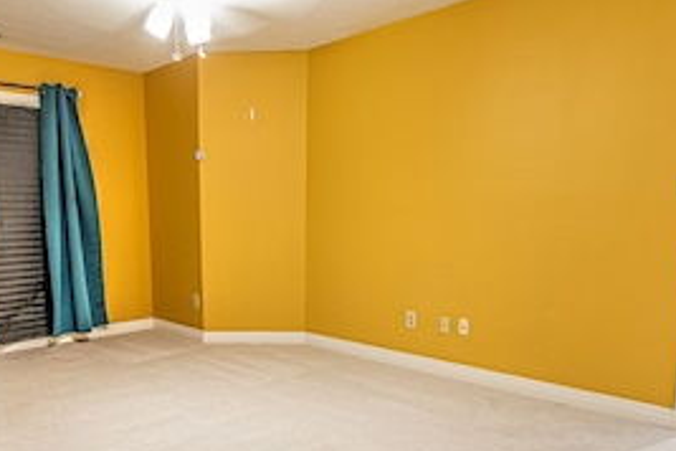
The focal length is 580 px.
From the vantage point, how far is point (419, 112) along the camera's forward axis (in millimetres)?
4159

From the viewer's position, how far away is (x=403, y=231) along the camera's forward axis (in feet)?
14.0

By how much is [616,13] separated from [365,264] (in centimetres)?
213

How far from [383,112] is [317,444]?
2.49 meters

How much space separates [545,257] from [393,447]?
1.53 meters

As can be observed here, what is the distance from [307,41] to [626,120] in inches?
90.3

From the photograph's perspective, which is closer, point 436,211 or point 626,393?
point 626,393

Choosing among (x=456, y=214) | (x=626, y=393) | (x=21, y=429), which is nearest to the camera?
(x=21, y=429)

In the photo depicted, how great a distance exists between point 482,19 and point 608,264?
64.8 inches

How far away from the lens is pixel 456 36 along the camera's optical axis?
3977mm

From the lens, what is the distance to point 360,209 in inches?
178

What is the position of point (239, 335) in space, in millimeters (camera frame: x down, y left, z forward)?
(981, 894, 4838)

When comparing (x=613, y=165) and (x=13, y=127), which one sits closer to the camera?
(x=613, y=165)

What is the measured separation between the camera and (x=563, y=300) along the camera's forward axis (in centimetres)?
355

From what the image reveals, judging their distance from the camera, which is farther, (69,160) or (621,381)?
(69,160)

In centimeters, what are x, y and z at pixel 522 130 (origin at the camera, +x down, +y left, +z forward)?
(-52, -103, 372)

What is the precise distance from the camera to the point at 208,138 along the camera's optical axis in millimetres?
4751

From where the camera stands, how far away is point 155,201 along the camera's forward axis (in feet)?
17.3

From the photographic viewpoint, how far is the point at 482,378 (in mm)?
3859

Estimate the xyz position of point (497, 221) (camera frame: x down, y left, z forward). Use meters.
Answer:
(0.02, -0.94, 3.82)

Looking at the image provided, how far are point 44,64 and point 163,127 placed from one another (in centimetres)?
108

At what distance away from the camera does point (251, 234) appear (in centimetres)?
484

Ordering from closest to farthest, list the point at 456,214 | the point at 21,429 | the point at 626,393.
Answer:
the point at 21,429
the point at 626,393
the point at 456,214
